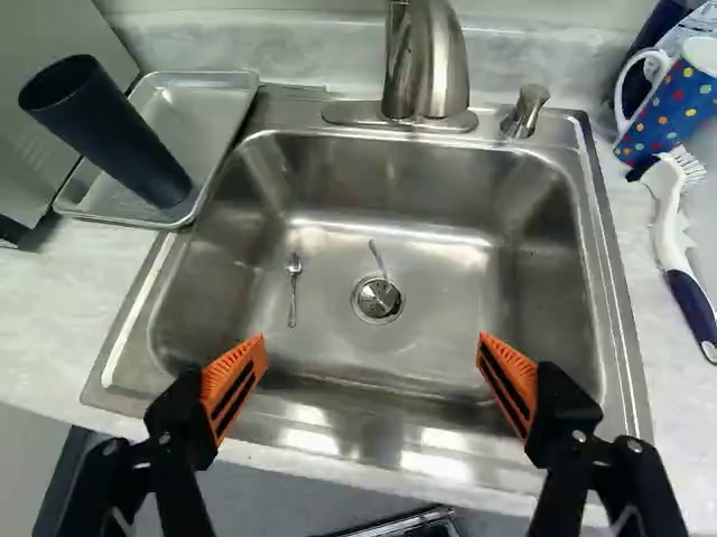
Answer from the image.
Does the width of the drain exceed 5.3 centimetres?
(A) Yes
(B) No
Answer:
A
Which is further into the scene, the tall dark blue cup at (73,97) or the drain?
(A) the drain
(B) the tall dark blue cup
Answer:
A
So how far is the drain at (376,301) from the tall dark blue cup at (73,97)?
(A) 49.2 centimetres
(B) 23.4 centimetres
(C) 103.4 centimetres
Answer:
A
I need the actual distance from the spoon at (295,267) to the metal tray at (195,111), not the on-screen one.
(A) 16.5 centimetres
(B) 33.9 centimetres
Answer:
B
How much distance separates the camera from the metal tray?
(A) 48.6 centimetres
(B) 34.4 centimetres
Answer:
A
